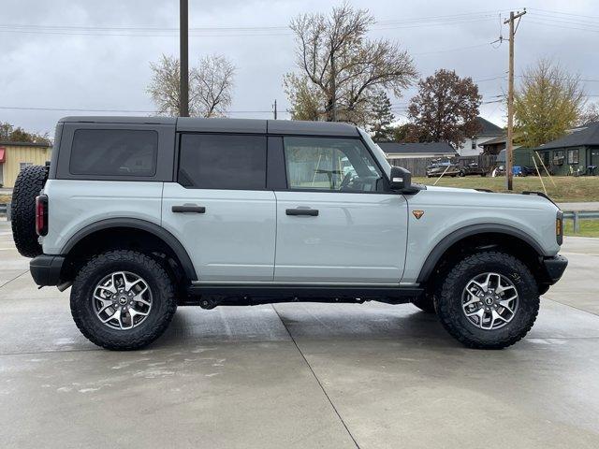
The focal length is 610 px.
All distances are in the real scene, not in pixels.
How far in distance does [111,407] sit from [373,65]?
48.9 m

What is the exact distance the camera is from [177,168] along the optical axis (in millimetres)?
5289

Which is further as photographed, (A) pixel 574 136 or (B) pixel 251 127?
(A) pixel 574 136

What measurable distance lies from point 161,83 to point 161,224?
178 ft

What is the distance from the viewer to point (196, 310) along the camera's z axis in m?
7.26

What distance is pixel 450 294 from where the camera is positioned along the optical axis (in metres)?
5.34

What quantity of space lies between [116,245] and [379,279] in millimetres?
2354

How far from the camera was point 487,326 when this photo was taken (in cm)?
542

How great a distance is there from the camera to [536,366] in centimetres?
498

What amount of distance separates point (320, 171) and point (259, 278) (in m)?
1.08

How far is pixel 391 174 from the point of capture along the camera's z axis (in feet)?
17.2

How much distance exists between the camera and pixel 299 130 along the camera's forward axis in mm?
5426

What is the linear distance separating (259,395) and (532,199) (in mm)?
3033

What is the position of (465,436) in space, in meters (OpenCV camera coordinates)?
(0.97, 1.24, 3.54)

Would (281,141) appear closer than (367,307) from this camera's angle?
Yes

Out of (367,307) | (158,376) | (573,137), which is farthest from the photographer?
(573,137)

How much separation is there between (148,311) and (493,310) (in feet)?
10.0

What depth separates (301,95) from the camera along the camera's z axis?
163 feet

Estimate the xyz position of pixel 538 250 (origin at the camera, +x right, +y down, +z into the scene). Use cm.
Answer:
(212, 23, 538)

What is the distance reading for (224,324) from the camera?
6.50 metres

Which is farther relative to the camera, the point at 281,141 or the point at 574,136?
the point at 574,136

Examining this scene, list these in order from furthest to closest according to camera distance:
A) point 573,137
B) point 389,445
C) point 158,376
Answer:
point 573,137
point 158,376
point 389,445

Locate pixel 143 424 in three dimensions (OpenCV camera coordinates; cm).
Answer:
(-95, 122, 371)
